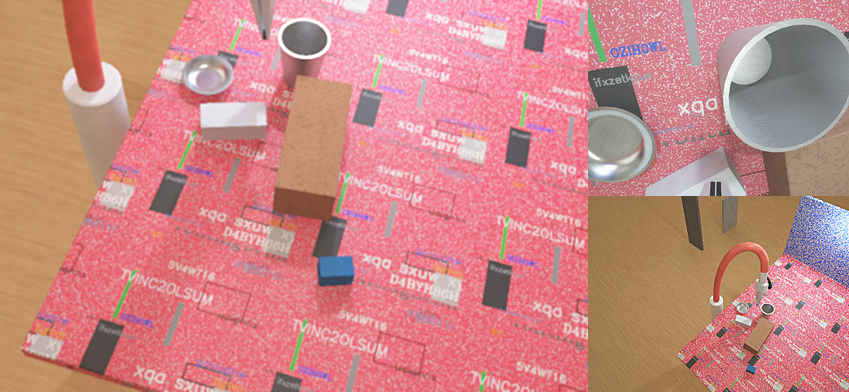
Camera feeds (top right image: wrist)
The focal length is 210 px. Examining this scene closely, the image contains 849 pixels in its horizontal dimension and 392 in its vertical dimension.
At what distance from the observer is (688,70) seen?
0.199 meters

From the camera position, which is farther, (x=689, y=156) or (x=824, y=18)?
(x=689, y=156)

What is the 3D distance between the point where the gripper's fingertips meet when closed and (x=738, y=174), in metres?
0.136

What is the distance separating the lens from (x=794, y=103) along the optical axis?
0.534 ft

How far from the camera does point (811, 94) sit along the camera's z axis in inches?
6.07

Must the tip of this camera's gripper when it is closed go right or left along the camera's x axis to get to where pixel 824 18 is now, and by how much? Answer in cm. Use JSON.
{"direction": "right", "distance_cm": 10.2}

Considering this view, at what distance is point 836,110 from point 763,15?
10.6 cm

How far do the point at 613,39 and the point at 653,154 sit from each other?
0.363 ft

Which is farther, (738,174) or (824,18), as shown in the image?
(738,174)

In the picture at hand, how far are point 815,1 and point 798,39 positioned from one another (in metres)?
0.075

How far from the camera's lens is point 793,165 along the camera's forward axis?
16.8 cm

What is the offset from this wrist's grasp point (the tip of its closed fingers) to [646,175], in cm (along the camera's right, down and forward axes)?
(-7.8, 3.9, 12.3)

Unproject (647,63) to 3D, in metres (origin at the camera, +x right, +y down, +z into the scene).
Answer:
(-0.063, -0.031, 0.190)

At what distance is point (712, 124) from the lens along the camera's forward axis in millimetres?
226

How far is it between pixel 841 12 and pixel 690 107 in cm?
17.2

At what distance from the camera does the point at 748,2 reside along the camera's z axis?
0.185 m

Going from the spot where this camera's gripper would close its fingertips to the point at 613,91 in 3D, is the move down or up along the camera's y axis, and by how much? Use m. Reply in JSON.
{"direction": "up", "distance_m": 0.053}

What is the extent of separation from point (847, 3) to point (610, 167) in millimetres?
281

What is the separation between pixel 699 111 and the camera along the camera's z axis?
217 mm

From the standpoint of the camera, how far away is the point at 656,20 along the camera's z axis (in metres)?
0.179

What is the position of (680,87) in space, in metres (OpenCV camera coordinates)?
(-0.037, -0.010, 0.204)

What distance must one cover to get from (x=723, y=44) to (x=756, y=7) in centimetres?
4.6

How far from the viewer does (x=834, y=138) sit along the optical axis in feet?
0.540

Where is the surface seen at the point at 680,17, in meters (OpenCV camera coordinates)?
(-0.032, -0.068, 0.181)

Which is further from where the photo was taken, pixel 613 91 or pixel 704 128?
pixel 704 128
